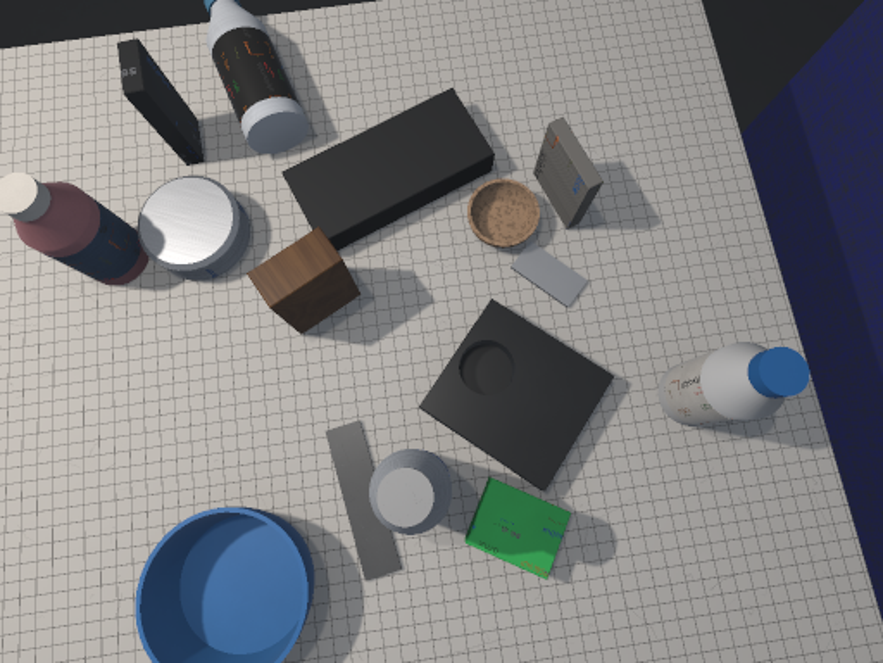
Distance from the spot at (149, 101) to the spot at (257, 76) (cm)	9.1
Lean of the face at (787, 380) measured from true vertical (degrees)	90
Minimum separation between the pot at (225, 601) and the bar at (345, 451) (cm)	3.4
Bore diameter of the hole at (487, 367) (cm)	4.5
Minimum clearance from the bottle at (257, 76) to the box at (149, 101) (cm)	3.7
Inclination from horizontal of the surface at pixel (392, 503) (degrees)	0
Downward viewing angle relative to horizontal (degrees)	78
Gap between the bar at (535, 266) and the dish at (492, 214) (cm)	0.6
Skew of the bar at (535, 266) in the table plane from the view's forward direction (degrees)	51
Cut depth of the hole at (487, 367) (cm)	1.9
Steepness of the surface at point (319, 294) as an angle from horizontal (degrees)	90
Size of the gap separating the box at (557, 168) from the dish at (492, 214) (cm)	1.8
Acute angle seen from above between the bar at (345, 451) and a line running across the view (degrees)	72
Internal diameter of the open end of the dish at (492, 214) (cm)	5.6
